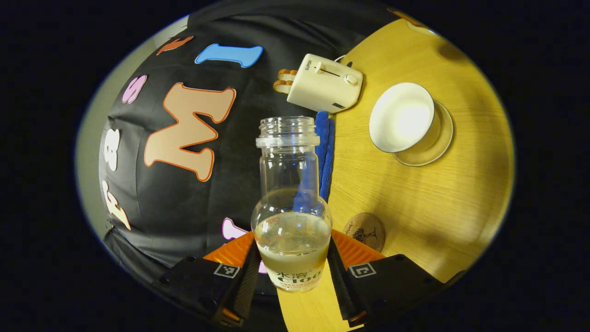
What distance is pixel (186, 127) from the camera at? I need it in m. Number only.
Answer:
0.398
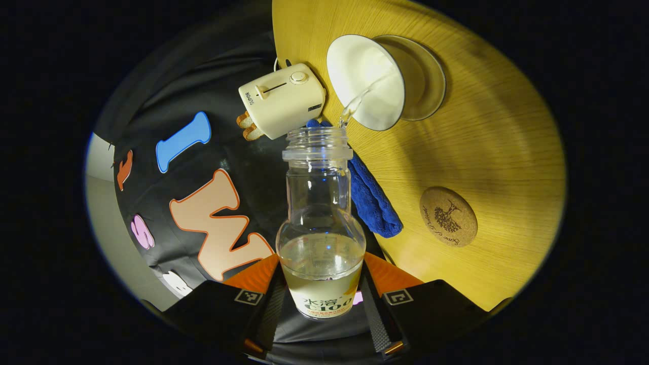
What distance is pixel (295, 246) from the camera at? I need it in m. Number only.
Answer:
0.089
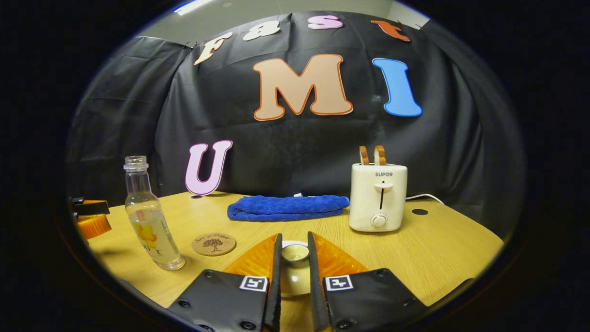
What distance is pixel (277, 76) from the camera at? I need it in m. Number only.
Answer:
0.567
